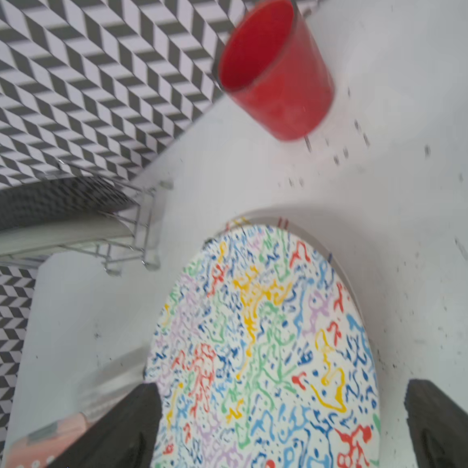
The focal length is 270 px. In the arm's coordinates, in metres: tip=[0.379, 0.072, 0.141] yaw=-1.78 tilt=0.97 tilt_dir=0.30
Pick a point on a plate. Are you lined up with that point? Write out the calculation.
Plate: at (270, 339)
Spot straight below the gripper: (342, 368)
Error right in the image: about -0.062 m
Error up in the image: about 0.013 m
Image right, in the arm's axes = (cos(yaw), sin(yaw)) = (cos(-1.78), sin(-1.78)) = (-0.208, -0.978)
Image up, in the arm's axes = (-sin(yaw), cos(yaw)) = (0.978, -0.208)
Move = error right * image right + error up * image up = -0.062 * (-0.208, -0.978) + 0.013 * (0.978, -0.208) = (0.026, 0.058) m
Goal = tip + move = (0.379, 0.072) + (0.026, 0.058) = (0.405, 0.130) m
Length of the move = sqrt(0.026^2 + 0.058^2) = 0.064 m
Lined up (within 0.02 m)? 0.064 >= 0.02, so no
